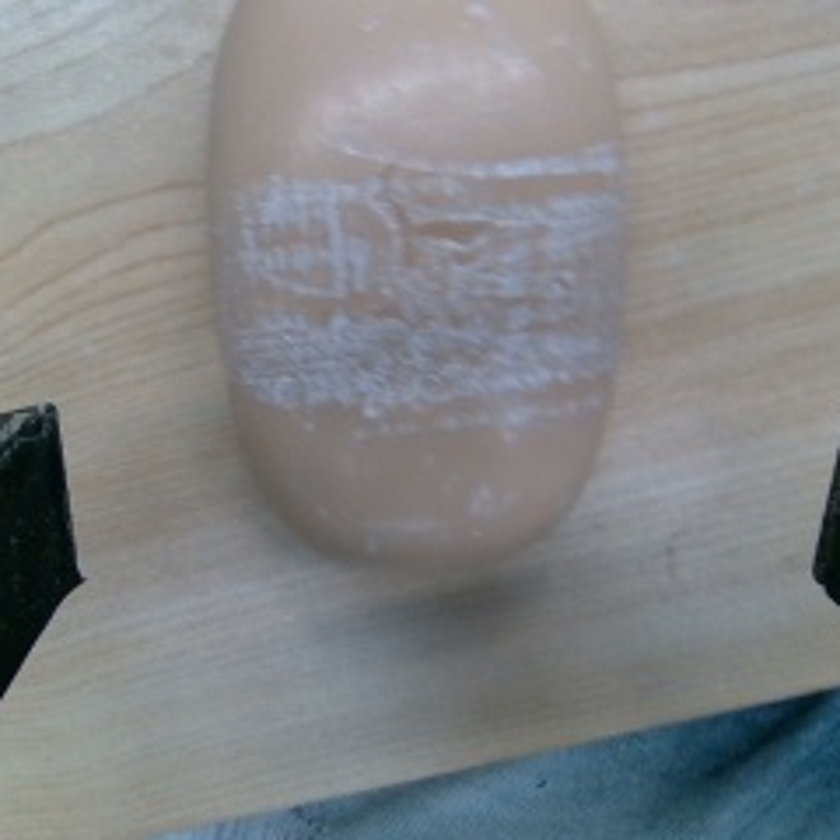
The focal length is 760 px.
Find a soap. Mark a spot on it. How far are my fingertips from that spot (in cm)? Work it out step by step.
Where the fingertips would meet: at (429, 470), depth ≈ 11.4 cm
Soap: at (418, 281), depth ≈ 9.7 cm
Forward = object depth - fingertip depth = 9.7 - 11.4 = -1.7 cm
Right of the fingertips ≈ -0.3 cm
Down from the fingertips ≈ -2.5 cm
Straight-line distance = sqrt(forward^2 + right^2 + down^2) = sqrt((-1.7)^2 + (-0.3)^2 + (-2.5)^2) = 3.0 cm
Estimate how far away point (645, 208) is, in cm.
12.0
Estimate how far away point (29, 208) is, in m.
0.121
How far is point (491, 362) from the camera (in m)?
0.100
